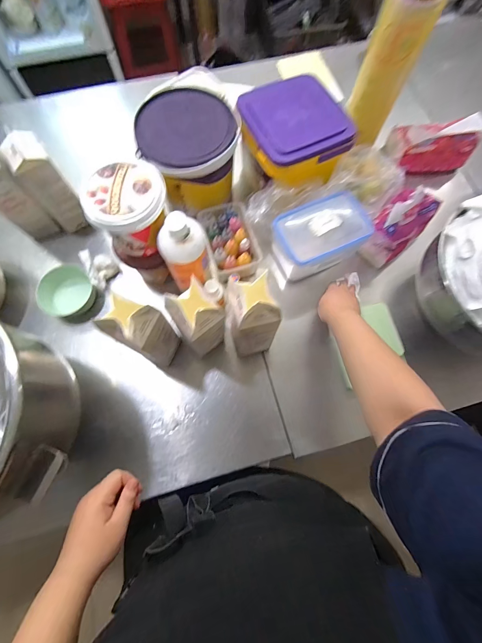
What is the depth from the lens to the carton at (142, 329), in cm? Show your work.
Edge pixels: (94, 319), (170, 364)
Actual span across the view ~ 15.2 cm
Span in pixels = sqrt((170 - 94)**2 + (364 - 319)**2) = 88 px
Focal length ~ 300 px
Distance = focal length * actual span / span in pixels = 300 * 15.2 / 88 = 51.8 cm
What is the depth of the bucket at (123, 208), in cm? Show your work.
Edge pixels: (139, 159), (139, 270)
Actual span across the view ~ 20.4 cm
Span in pixels = 270 - 159 = 111 px
Distance = focal length * actual span / span in pixels = 300 * 20.4 / 111 = 55.1 cm
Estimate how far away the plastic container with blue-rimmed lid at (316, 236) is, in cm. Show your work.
Edge pixels: (273, 256), (368, 212)
Actual span across the view ~ 23.9 cm
Span in pixels = sqrt((368 - 273)**2 + (256 - 212)**2) = 105 px
Distance = focal length * actual span / span in pixels = 300 * 23.9 / 105 = 68.3 cm
